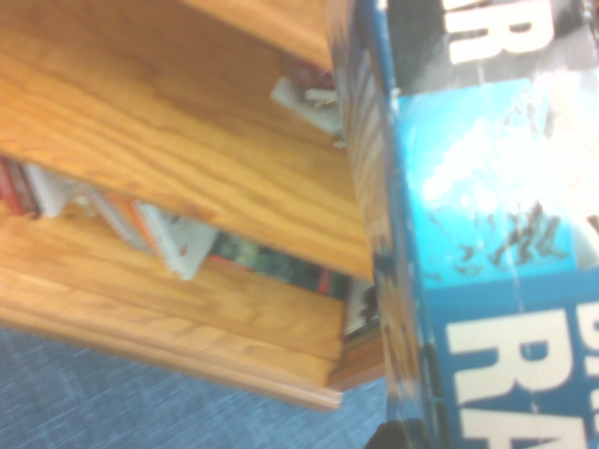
Estimate the distance from the camera to the spot at pixel column 355, row 365.
a. 108.9 cm b. 61.7 cm
a
Checking: how far is the spot at pixel column 214, row 303 from the spot at pixel column 35, row 234?
a. 33.9 cm b. 22.2 cm
a
How far from the camera would you say the spot at pixel column 90, row 410 is?
a. 33.5 cm b. 19.1 cm c. 58.5 cm d. 102.5 cm
d
Depth of the spot at pixel column 144, row 429 from the viewer?
a. 64.3 cm b. 39.4 cm c. 105.0 cm
c
